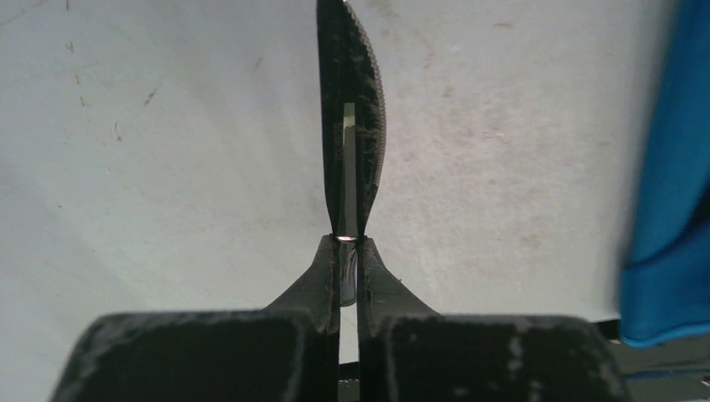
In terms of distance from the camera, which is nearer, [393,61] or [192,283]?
[393,61]

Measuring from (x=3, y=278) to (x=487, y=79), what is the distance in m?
0.352

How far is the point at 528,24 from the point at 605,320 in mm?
246

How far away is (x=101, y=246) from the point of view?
244mm

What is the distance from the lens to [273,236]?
237mm

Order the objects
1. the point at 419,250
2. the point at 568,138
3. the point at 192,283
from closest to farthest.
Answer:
1. the point at 568,138
2. the point at 419,250
3. the point at 192,283

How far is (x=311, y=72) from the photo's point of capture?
0.176 m

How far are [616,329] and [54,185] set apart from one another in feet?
1.367

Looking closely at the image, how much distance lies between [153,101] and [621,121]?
9.62 inches

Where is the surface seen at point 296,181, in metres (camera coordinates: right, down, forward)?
(-0.034, -0.011, 0.212)

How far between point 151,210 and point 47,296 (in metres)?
0.135

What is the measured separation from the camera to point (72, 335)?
0.997 feet

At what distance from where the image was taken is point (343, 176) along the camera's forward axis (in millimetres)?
116

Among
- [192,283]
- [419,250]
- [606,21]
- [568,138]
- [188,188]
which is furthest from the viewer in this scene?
[192,283]

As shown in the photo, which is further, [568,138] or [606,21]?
[568,138]

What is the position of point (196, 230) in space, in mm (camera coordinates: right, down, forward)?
(-103, 19, 235)

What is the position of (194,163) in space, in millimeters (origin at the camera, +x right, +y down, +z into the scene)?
(-91, -21, 206)

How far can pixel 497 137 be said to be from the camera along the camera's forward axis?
0.194 meters

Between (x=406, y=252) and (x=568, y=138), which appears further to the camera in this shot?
(x=406, y=252)

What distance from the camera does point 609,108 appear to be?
184mm

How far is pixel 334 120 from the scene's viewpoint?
0.111 metres

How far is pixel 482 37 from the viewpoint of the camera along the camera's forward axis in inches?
6.51

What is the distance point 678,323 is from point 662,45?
19.7cm
